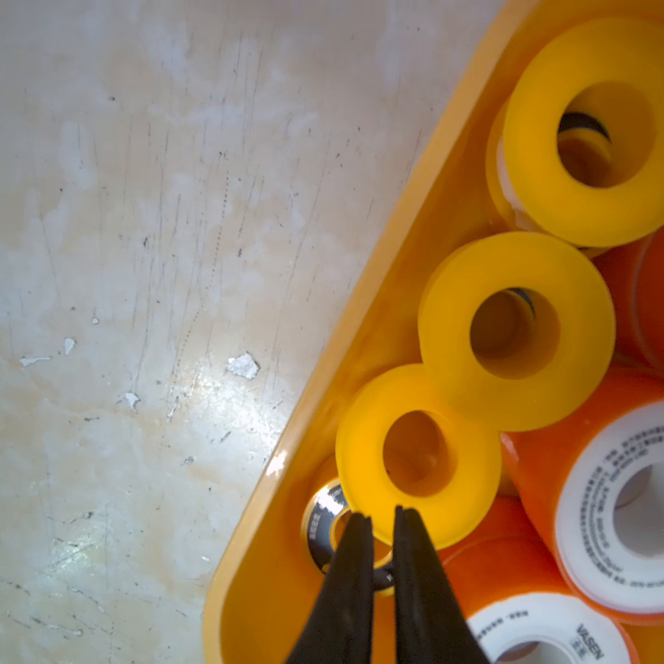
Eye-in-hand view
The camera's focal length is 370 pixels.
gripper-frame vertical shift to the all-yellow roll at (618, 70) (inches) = up by 3.9
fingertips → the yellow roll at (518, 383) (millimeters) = 59
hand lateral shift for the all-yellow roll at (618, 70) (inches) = right by 2.6
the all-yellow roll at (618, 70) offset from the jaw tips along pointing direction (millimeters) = 63
